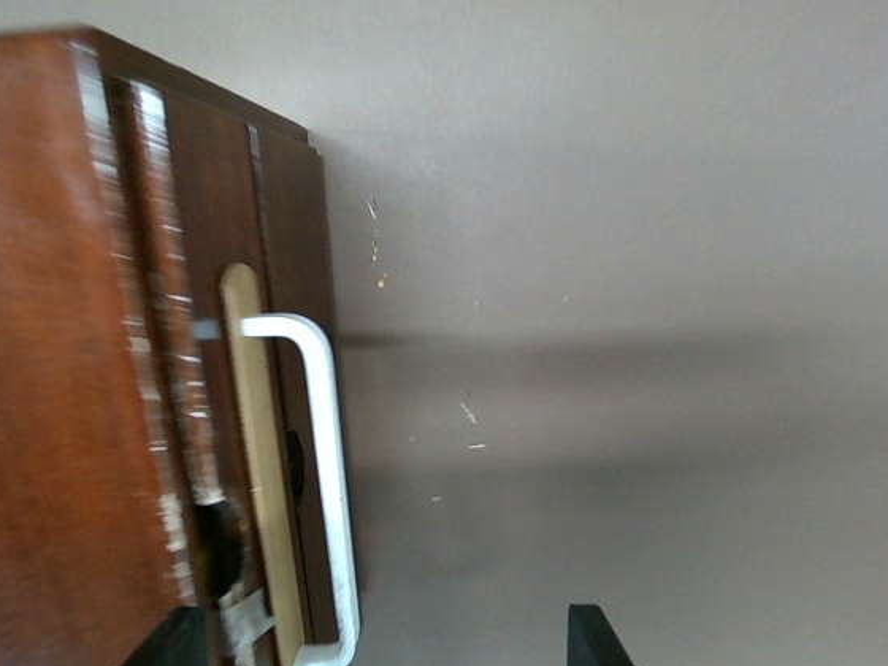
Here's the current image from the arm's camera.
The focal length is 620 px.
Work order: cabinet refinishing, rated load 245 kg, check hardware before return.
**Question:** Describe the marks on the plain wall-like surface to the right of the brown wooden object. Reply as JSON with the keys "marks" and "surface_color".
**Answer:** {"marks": "small pale scratches and specks", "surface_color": "grey"}

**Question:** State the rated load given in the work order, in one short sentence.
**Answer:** The rated load is 245 kg.

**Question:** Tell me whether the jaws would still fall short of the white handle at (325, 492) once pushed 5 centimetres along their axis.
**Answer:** yes

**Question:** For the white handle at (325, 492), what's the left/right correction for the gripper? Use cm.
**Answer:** 3.1 centimetres to the left

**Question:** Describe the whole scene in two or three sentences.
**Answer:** A brown wooden cabinet-like object with worn edges and a white handle fills the left side of the view. The rest is a plain grey surface with soft shadows and a few small pale marks. Two dark gripper tips show along the bottom edge.

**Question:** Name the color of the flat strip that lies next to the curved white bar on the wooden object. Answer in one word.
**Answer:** Tan

